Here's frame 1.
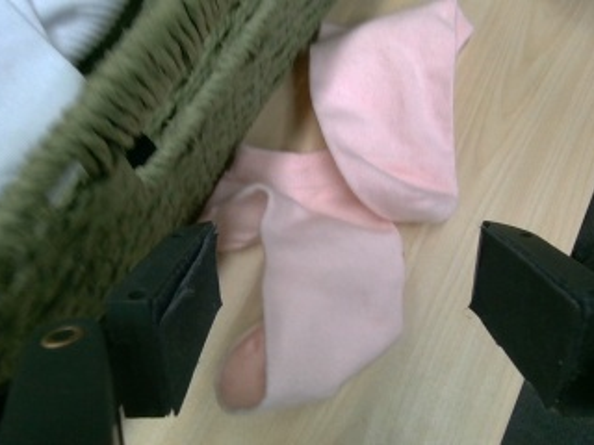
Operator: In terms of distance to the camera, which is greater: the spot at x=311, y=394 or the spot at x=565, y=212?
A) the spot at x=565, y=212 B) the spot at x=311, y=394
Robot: A) the spot at x=565, y=212
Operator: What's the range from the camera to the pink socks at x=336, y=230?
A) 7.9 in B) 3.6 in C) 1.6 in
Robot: A) 7.9 in
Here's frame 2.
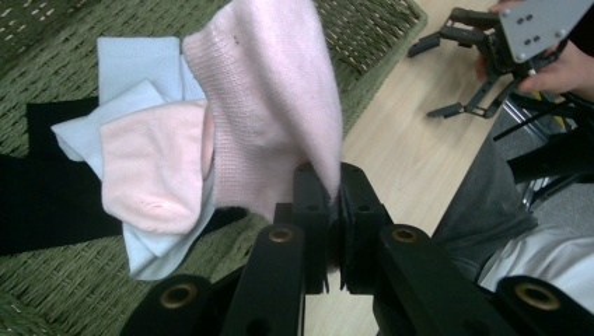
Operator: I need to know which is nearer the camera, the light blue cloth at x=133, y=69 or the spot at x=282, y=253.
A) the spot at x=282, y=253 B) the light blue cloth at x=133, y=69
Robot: A) the spot at x=282, y=253
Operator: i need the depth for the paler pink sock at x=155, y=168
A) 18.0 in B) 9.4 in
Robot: B) 9.4 in
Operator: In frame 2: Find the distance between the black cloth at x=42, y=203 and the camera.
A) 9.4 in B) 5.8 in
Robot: A) 9.4 in
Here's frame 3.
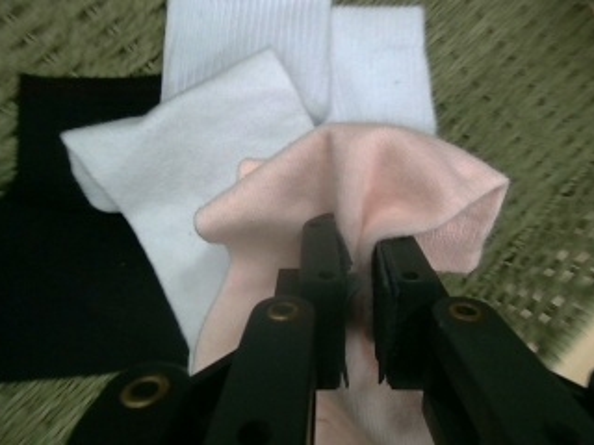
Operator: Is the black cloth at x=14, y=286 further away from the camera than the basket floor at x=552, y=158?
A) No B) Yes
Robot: A) No
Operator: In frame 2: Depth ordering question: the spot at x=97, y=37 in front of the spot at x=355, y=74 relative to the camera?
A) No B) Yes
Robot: B) Yes
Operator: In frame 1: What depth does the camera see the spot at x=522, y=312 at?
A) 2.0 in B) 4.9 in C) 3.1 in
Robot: C) 3.1 in
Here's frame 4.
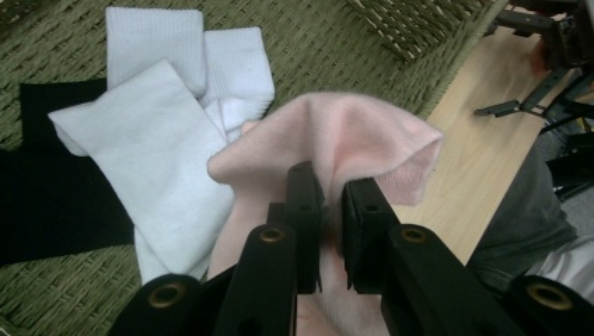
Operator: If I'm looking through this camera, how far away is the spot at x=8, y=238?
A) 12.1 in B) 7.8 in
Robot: B) 7.8 in
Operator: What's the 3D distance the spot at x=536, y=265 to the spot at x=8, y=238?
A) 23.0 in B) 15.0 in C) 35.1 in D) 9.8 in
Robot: A) 23.0 in
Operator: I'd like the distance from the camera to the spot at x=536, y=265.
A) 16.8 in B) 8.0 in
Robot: A) 16.8 in
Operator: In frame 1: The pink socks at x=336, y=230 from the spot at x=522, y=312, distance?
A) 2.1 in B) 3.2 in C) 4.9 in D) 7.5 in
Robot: C) 4.9 in
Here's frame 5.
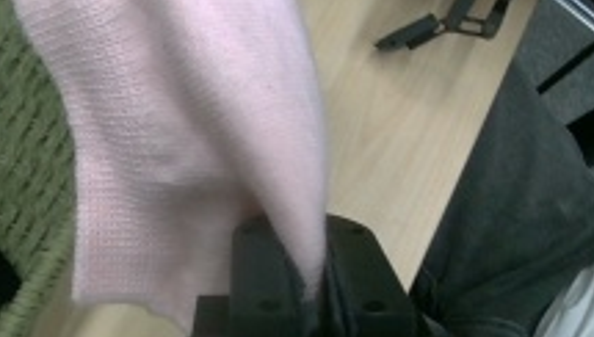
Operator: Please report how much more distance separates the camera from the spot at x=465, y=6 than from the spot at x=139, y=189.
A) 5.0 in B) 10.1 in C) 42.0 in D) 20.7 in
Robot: B) 10.1 in
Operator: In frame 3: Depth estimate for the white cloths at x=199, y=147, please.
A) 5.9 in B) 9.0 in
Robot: A) 5.9 in
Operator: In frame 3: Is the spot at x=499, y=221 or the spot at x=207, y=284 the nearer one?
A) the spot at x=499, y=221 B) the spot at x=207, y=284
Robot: B) the spot at x=207, y=284
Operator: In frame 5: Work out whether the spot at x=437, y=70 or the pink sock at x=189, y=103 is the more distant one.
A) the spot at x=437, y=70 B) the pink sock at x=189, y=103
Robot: A) the spot at x=437, y=70
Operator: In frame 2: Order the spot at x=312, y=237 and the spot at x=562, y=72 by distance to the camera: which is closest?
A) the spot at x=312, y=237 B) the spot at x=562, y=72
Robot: A) the spot at x=312, y=237
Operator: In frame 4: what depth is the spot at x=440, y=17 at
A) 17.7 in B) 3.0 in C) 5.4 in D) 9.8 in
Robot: D) 9.8 in
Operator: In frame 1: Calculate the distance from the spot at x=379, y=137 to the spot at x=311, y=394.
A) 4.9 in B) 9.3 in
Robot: A) 4.9 in
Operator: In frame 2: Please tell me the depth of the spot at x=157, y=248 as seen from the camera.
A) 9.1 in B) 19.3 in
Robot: A) 9.1 in
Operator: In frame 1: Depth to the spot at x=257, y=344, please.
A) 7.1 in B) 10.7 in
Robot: A) 7.1 in
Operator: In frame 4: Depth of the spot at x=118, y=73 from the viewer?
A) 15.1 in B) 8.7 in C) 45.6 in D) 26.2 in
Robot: B) 8.7 in
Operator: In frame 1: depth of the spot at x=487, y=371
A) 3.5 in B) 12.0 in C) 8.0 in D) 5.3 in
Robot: C) 8.0 in
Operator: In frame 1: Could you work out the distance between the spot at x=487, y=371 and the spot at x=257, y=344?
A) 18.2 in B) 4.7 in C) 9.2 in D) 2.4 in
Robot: B) 4.7 in
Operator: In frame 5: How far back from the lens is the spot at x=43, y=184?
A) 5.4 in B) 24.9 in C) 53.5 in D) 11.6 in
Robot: D) 11.6 in
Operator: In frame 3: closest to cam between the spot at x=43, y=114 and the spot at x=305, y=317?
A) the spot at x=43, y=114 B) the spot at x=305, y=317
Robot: B) the spot at x=305, y=317
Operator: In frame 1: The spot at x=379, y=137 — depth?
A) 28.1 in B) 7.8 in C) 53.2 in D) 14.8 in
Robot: B) 7.8 in
